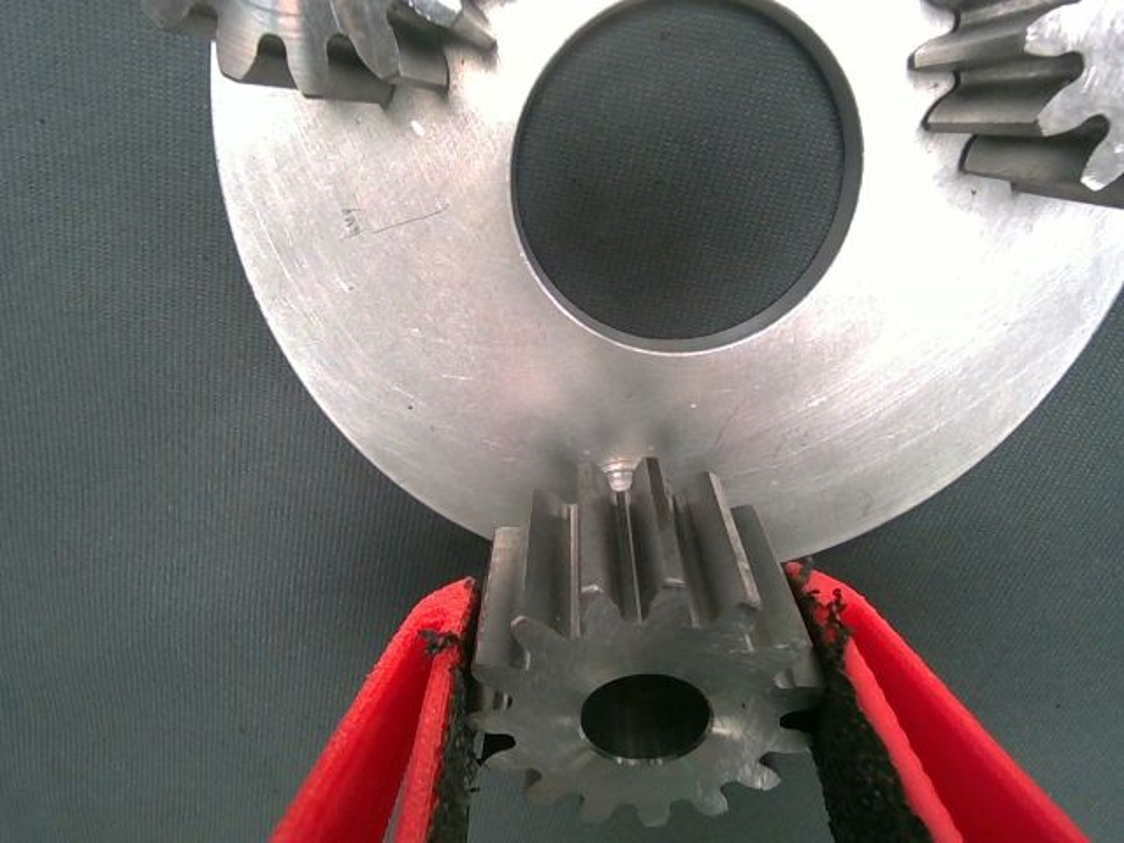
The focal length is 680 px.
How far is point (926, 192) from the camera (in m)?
0.10
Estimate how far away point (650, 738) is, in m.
0.08
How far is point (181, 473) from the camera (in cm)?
13.1
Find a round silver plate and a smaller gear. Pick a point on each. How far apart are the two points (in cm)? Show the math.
Round silver plate: pixel (420, 350), depth ≈ 11.2 cm
Smaller gear: pixel (643, 692), depth ≈ 8.1 cm
Offset in the image plane ≈ 5.6 cm
Depth offset = 11.2 - 8.1 = 3.1 cm
Straight-line distance = √(offset in the image plane² + depth offset²) = √(5.6² + 3.1²) = 6.4 cm
